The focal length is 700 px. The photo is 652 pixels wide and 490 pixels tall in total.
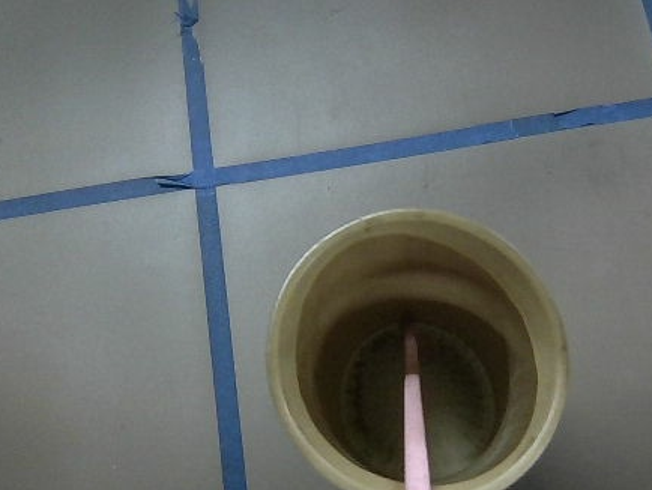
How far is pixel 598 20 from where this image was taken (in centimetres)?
35.5

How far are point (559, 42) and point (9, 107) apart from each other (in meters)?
0.285

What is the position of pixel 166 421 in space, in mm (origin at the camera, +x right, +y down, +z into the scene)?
(-72, 80, 318)

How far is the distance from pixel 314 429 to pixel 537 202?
18.5cm

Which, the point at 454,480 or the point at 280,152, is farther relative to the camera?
the point at 280,152

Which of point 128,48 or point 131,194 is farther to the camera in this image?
point 128,48

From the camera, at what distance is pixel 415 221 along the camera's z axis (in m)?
0.202

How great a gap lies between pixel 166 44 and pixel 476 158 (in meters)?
0.174

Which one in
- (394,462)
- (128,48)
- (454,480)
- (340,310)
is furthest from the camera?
(128,48)

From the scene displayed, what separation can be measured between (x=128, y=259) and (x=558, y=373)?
0.229 m

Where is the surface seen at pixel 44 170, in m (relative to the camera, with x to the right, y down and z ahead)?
(-0.141, -0.037, 0.367)

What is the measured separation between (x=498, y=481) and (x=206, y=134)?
0.244 metres

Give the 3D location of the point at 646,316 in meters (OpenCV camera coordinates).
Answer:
(0.145, 0.032, 0.305)

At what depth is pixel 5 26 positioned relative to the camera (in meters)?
0.397

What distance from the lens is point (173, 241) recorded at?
34.6 centimetres

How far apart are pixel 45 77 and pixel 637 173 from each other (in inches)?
12.01

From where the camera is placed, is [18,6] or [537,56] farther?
[18,6]

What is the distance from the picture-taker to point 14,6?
40.1 cm

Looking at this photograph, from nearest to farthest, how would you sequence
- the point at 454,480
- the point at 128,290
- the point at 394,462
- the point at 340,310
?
the point at 454,480 → the point at 340,310 → the point at 394,462 → the point at 128,290

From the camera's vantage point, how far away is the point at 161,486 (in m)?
0.309

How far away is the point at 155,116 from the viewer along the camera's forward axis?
1.210 feet

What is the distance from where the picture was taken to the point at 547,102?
0.344m

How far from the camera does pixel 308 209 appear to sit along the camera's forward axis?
342mm
